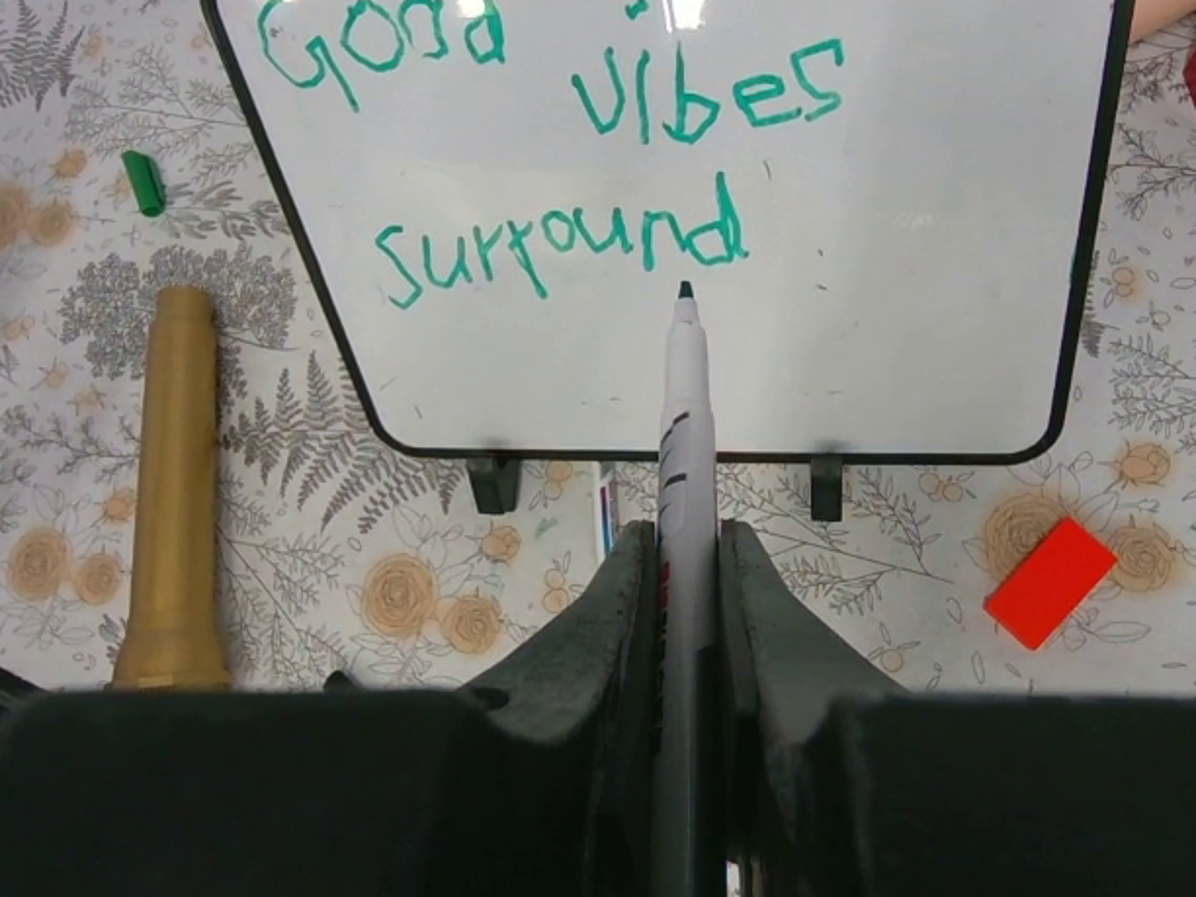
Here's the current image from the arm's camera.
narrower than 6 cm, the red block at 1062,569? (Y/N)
Y
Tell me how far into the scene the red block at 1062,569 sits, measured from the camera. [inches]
13.3 in.
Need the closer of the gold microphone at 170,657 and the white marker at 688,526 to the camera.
The white marker sits closer.
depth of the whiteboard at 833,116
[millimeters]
Estimated at 272 mm.
